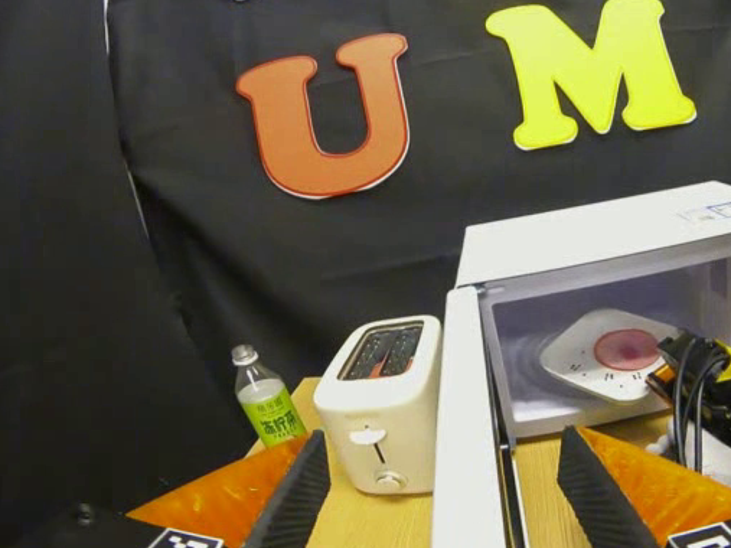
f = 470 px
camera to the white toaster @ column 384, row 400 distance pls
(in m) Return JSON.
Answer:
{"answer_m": 0.407}
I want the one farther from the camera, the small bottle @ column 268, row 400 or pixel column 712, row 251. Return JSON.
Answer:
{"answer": "small bottle @ column 268, row 400"}
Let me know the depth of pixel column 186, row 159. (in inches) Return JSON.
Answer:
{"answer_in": 30.4}
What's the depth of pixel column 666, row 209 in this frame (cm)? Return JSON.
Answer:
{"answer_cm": 47.8}
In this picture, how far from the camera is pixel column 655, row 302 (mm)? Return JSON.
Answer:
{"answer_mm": 528}
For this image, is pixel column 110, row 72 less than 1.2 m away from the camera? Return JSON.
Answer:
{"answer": true}
